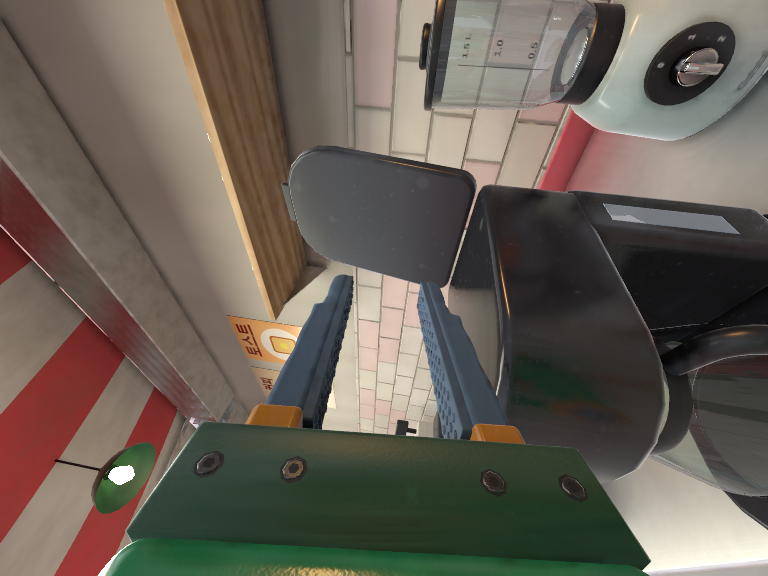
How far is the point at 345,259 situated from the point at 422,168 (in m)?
0.192

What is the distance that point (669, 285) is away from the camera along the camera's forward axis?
26.1 centimetres

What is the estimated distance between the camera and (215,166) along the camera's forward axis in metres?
0.877

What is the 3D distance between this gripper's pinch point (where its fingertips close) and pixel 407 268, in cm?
24.3

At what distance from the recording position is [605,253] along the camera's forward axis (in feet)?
0.705

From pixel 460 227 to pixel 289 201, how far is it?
0.239 meters

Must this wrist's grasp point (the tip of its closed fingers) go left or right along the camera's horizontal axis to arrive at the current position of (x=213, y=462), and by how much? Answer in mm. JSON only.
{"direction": "left", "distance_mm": 32}

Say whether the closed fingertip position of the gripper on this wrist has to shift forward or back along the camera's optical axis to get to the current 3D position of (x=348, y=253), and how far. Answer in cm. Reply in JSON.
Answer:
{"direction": "forward", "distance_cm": 25.8}

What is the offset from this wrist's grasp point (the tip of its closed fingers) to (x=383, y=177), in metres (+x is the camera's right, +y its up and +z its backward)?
(-0.002, 0.126, -0.147)

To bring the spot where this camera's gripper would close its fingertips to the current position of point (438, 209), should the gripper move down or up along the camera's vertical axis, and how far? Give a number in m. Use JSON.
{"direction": "up", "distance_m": 0.092}

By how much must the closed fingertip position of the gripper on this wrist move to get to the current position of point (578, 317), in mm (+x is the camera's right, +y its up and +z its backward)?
(119, -16, -6)

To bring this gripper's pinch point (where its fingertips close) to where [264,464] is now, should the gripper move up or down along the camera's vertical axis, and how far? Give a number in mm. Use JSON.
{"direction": "down", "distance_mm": 30}

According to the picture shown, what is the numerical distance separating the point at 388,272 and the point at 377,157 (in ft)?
0.557

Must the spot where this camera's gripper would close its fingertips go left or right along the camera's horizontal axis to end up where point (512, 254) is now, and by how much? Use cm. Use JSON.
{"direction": "right", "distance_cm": 9.5}

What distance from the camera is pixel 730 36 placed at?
0.286m

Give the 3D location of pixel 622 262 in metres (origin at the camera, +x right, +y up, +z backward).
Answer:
(0.212, 0.023, -0.250)

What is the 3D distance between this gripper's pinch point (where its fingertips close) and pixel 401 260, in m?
0.236

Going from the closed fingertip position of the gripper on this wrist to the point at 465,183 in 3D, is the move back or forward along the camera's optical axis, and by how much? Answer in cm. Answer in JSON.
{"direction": "forward", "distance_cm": 12.2}

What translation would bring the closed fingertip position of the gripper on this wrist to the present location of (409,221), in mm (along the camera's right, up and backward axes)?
(30, 84, -179)

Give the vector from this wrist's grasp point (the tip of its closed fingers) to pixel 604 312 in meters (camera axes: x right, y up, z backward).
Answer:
(0.138, -0.013, -0.009)
